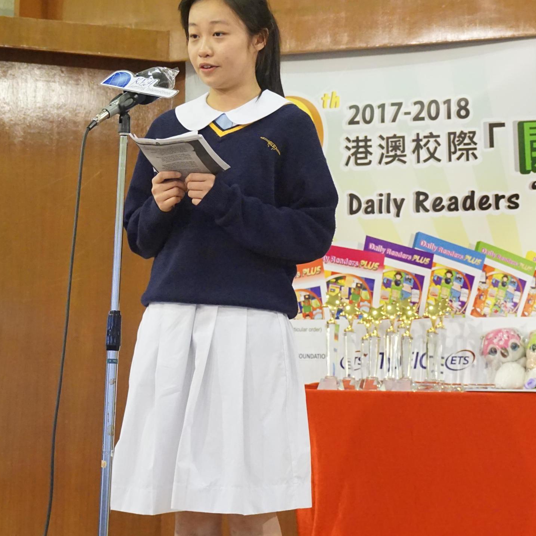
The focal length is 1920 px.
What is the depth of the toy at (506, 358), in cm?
513.0
